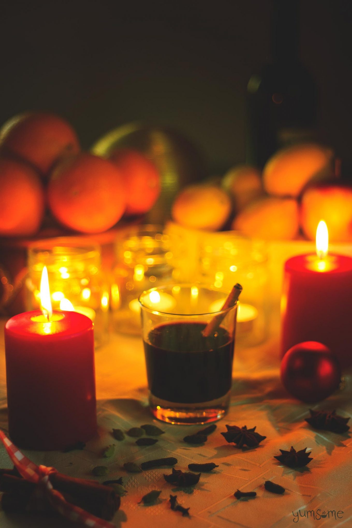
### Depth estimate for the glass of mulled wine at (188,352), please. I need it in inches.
25.7 in

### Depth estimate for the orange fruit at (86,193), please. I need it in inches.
32.7 in

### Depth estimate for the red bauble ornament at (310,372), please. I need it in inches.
27.2 in

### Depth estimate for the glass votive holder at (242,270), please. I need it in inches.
32.8 in

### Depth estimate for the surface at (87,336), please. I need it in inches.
25.0 in

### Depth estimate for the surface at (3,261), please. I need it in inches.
33.2 in

